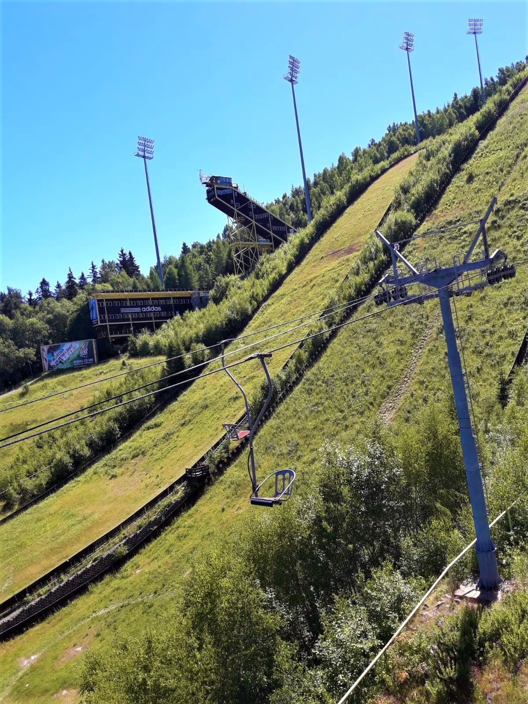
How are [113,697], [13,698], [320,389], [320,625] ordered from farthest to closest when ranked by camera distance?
[320,389] → [13,698] → [320,625] → [113,697]

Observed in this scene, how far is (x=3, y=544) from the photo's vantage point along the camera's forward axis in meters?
40.5

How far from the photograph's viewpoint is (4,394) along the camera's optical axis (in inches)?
3095

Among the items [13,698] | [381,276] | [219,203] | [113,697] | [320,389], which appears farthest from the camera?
[219,203]

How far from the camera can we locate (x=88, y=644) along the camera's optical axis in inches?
1029

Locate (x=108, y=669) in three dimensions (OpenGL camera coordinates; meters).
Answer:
(-5.23, -10.67, -17.86)

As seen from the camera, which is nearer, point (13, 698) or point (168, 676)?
point (168, 676)

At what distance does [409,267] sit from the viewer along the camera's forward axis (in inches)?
527

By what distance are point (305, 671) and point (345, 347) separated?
2805 centimetres

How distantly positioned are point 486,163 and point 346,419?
1599 inches

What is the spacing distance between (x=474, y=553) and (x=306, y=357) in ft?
95.4

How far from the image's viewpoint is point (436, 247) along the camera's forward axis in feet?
159

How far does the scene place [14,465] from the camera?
52438 mm

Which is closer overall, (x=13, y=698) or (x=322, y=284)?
(x=13, y=698)

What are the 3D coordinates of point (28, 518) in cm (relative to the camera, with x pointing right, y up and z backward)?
(-1952, -1383, -4397)

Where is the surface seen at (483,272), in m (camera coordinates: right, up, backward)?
(5.40, 1.95, -13.04)

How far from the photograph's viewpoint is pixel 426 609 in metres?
14.5

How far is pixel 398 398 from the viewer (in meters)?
33.6

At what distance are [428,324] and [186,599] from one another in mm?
27225

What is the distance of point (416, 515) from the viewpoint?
2338 cm

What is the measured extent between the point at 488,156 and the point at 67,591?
60.5m

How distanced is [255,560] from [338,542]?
3.60m
